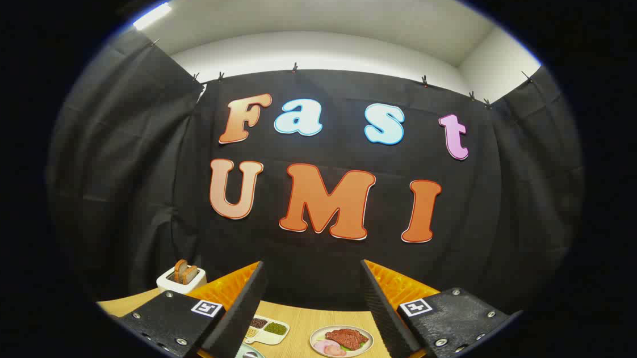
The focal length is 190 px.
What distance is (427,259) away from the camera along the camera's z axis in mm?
642

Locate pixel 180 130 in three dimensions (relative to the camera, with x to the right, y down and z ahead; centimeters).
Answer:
(-88.6, -37.1, 91.9)

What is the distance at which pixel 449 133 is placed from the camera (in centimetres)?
72.2

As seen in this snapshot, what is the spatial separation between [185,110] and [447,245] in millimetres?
1740

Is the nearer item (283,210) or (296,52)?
(283,210)

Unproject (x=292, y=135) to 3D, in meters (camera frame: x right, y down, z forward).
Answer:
(-0.122, -0.234, 0.840)

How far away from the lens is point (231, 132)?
91.0 cm

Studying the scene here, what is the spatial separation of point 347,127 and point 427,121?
0.404m

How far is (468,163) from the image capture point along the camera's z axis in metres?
0.678

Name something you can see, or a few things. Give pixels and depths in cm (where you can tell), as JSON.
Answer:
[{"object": "wooden table", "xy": [299, 346]}, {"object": "white toaster", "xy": [180, 278], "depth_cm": 37.1}]

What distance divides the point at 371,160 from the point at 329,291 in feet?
2.222

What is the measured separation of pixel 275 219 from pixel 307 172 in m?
0.271

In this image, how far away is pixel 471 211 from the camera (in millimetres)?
636

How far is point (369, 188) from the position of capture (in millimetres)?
734

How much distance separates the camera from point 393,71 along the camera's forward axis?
907mm

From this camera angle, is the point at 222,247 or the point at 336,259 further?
the point at 222,247

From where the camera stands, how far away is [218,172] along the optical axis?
872 mm

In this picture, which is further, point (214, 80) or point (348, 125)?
point (214, 80)
